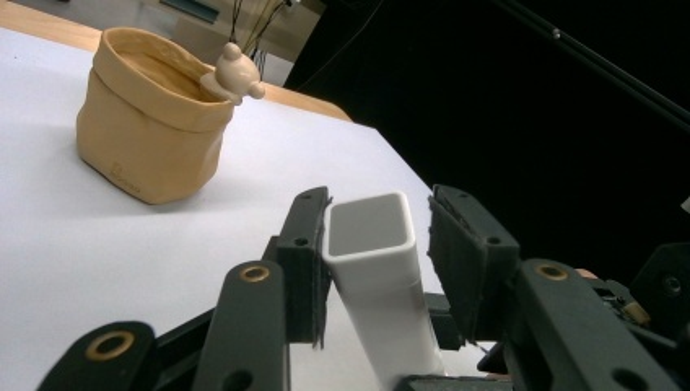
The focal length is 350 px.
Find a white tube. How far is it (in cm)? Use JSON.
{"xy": [370, 243], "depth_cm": 8.7}
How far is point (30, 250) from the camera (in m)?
0.164
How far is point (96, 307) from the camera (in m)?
0.163
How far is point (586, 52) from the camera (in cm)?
89.4
